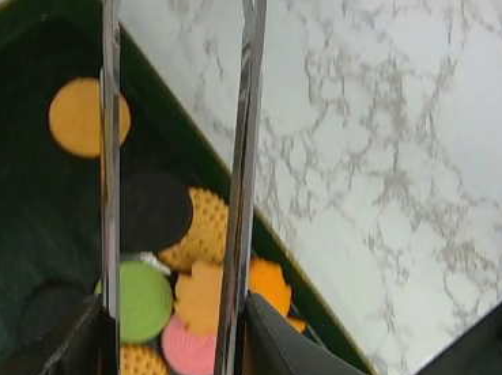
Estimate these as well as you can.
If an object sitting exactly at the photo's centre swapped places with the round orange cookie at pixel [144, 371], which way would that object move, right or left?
left
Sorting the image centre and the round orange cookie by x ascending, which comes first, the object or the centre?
the object
